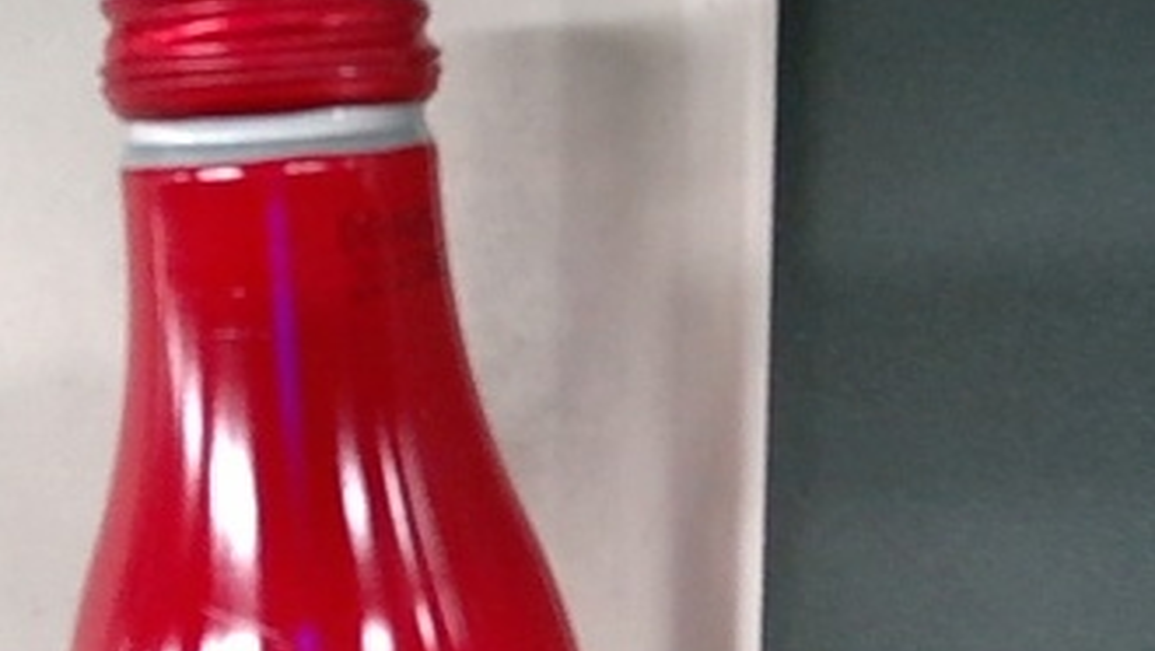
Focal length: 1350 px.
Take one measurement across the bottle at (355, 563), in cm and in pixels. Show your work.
Real size: about 3.9 cm
Endpoints: (92, 563), (544, 563)
Apparent size = 544 - 92 = 452 px
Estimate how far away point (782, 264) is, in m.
0.17
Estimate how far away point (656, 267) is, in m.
0.17
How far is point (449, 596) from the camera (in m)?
0.11
